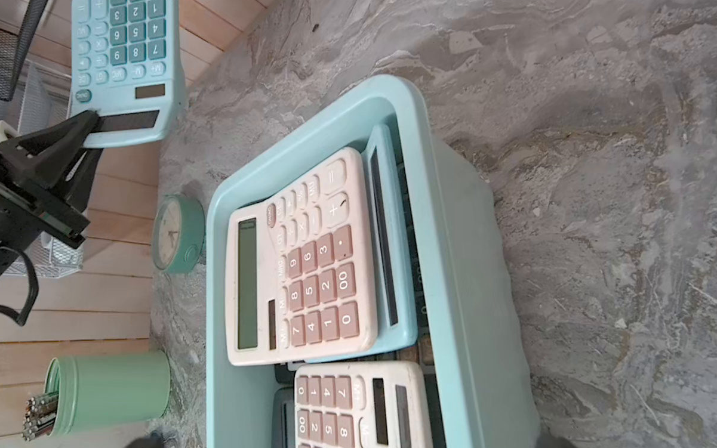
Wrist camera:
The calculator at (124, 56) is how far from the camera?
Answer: approx. 35.7cm
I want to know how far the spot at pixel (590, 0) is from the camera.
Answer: approx. 29.7cm
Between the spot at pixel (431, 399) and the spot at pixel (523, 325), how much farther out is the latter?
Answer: approx. 8.8cm
